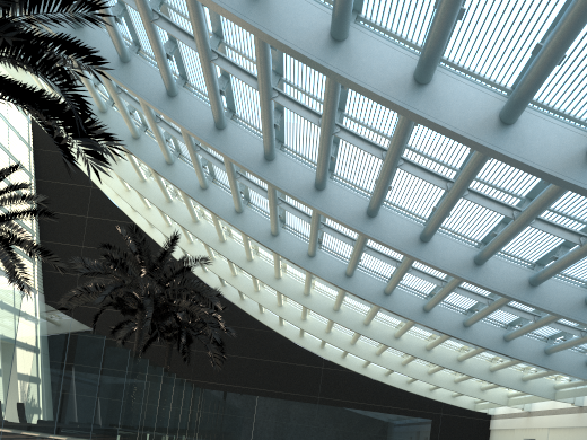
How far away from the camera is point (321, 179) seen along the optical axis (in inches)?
619

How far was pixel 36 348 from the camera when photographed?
44.6 feet

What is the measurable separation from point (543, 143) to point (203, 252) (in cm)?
2518

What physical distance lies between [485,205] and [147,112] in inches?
321

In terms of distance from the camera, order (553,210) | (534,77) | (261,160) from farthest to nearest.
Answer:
(261,160) → (553,210) → (534,77)

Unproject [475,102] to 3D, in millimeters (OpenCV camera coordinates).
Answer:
(1847, -1168, 10278)

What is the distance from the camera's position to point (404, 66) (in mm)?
10350

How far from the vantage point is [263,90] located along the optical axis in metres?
13.3

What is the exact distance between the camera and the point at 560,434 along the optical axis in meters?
29.5

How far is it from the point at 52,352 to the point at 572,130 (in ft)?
26.9

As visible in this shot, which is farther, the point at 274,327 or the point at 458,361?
the point at 274,327

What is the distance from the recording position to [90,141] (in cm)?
1066

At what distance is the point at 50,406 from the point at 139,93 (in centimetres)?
537

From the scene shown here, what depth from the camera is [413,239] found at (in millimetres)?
16176

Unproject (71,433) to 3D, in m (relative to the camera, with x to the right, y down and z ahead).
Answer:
(-3.75, 3.58, 16.27)

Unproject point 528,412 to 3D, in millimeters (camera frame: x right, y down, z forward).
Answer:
(8240, 6687, 33778)

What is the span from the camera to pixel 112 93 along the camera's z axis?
1992 cm

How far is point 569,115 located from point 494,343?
40.3 feet

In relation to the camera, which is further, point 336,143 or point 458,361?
point 458,361

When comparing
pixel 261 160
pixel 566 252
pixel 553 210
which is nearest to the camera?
pixel 553 210

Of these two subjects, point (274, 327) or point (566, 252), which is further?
point (274, 327)

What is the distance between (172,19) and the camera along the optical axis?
1436cm

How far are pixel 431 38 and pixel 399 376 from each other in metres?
31.7
